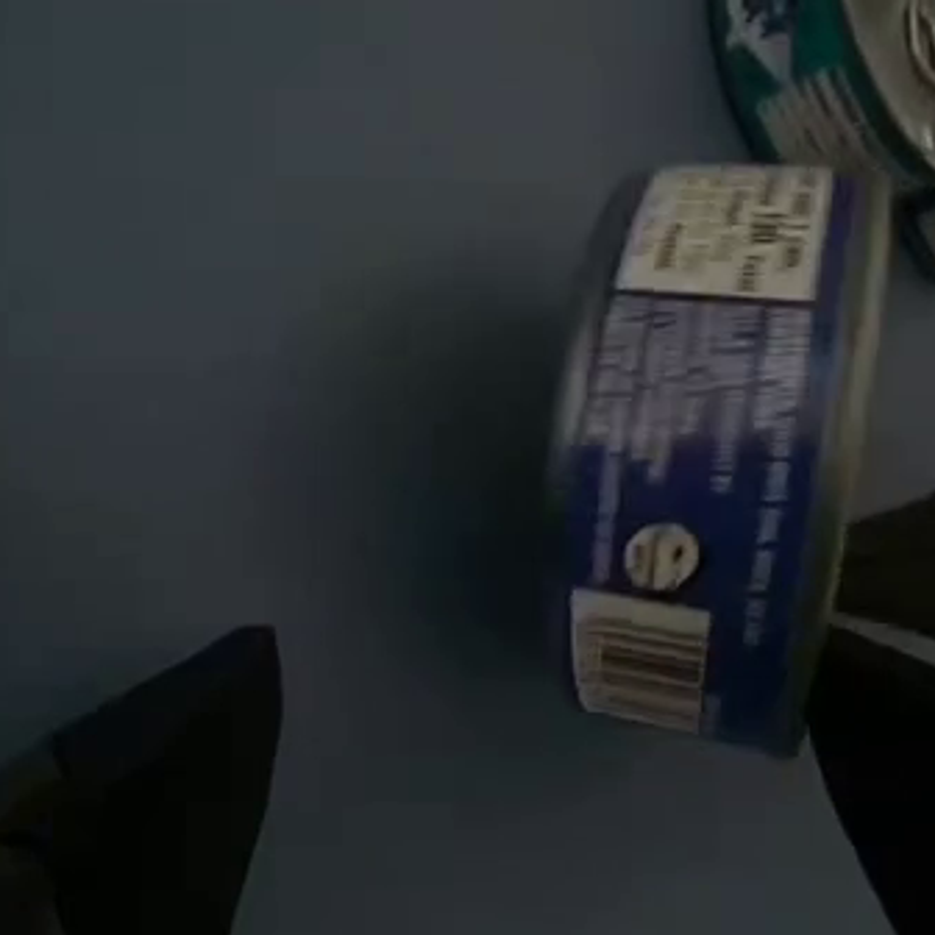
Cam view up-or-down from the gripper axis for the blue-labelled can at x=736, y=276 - up
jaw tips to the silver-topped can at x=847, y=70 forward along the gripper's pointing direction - 6 in
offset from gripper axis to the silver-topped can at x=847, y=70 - 3 in right, 3 in up
